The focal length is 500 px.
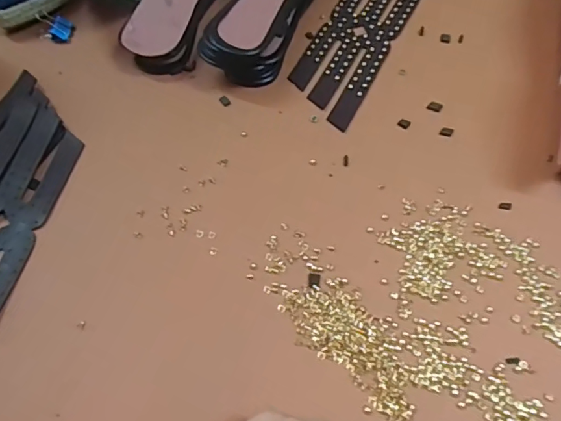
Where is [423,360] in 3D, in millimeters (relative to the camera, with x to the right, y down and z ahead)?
(90, 94, 321)

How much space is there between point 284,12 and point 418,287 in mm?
252

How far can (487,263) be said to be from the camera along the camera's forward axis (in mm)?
355

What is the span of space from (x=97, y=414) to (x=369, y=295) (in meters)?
0.19

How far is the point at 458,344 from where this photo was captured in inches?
12.88

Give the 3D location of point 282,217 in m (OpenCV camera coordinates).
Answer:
(0.001, 0.005, 0.368)

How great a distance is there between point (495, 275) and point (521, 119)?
0.15 meters

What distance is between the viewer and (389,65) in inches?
17.44

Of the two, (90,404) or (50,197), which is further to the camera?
(50,197)

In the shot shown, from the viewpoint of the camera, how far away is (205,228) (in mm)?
364

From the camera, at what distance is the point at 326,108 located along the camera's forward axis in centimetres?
42.1

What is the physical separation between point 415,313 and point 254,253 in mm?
115

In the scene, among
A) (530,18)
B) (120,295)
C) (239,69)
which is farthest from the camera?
(530,18)

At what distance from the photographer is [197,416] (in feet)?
0.99

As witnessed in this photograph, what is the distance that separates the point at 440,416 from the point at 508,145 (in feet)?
0.72

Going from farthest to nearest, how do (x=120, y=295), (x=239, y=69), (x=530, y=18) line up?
(x=530, y=18) > (x=239, y=69) > (x=120, y=295)

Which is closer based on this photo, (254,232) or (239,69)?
(254,232)

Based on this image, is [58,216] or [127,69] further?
[127,69]

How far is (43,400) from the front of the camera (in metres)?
0.30

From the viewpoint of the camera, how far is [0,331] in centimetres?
32.6

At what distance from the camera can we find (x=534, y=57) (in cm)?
44.8

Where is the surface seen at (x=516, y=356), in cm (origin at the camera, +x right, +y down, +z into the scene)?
(14.8, 9.2, 32.4)

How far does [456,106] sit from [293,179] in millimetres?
158
